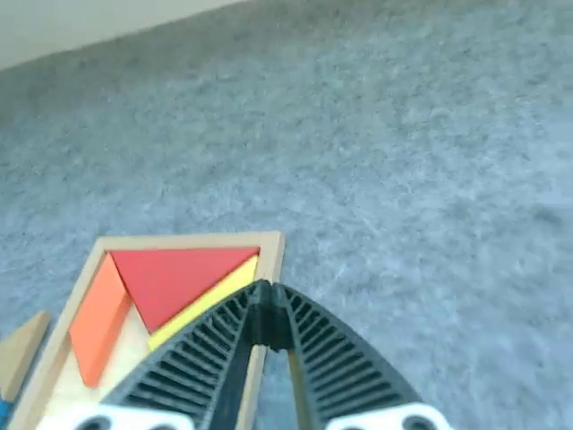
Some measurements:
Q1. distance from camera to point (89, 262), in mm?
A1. 234 millimetres

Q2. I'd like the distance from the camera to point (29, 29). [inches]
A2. 16.7 inches

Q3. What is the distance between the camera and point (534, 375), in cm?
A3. 14.8 centimetres

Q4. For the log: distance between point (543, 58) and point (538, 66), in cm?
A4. 0.8 centimetres

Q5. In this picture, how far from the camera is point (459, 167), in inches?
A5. 8.2 inches

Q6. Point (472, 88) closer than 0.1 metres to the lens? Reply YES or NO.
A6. NO

